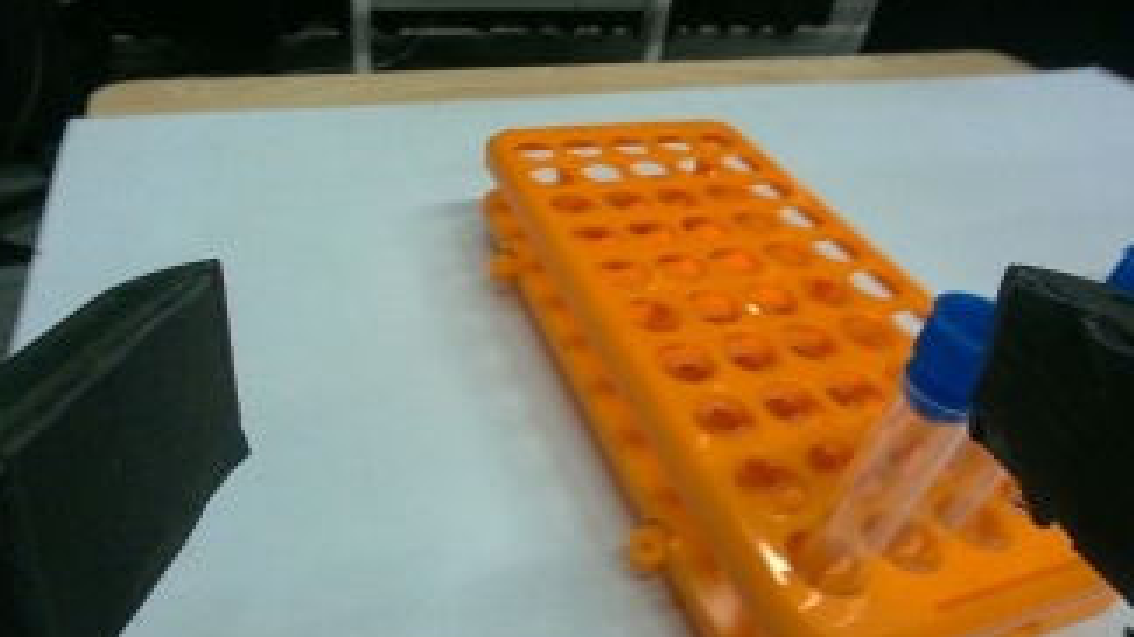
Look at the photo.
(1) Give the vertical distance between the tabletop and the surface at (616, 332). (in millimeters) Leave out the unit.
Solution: 49
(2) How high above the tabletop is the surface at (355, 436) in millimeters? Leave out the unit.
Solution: 0
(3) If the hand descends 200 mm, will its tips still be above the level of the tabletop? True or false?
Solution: False
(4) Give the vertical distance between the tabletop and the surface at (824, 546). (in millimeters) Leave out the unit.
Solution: 47
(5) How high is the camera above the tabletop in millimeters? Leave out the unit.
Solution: 198
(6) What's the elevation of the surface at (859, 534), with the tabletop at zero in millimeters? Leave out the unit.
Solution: 54
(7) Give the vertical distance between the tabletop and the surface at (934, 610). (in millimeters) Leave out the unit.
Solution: 48
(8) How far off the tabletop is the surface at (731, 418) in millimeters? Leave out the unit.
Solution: 46
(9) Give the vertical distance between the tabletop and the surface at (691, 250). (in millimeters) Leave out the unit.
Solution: 48
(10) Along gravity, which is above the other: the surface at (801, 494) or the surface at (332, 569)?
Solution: surface at (801, 494)
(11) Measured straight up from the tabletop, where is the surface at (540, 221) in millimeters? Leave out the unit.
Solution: 48
